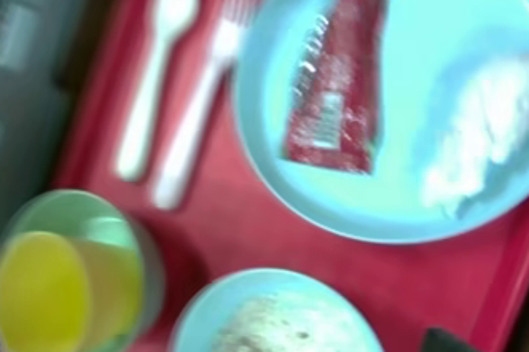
Please determine whether the red snack wrapper is within 140 millimetres of the gripper's fingertips in straight-line distance.
a) No
b) Yes
-> a) No
If the robot picked up the red snack wrapper, which horizontal direction would it need to carry it to reach the pale blue bowl located at x=249, y=284?
a) right
b) left
-> b) left
which way does the red snack wrapper move in the image to get to the pale blue bowl located at x=249, y=284, up or down?
a) down
b) up
-> a) down
